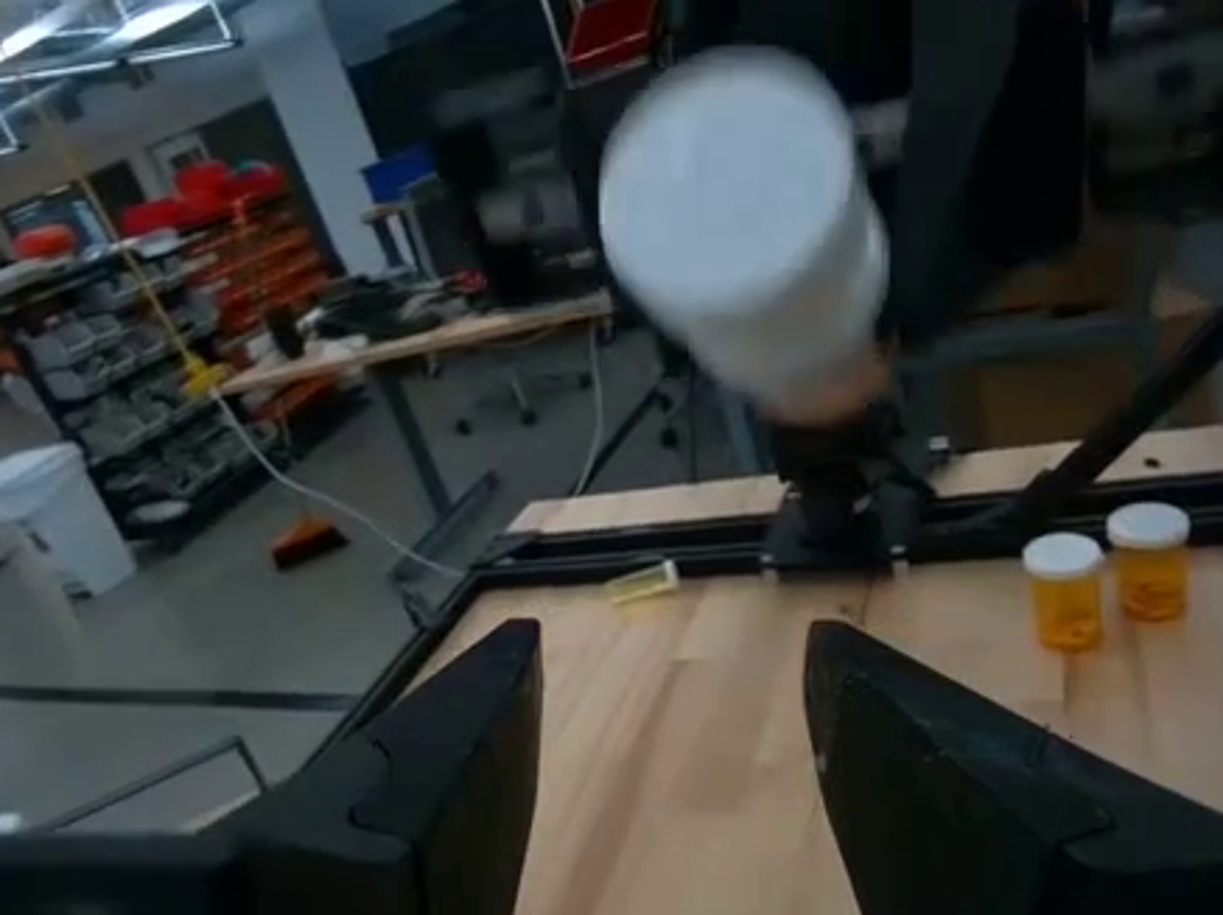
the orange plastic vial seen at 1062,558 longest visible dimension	7.8 cm
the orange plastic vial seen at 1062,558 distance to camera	58.8 cm
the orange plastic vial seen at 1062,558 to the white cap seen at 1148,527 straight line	5.9 cm
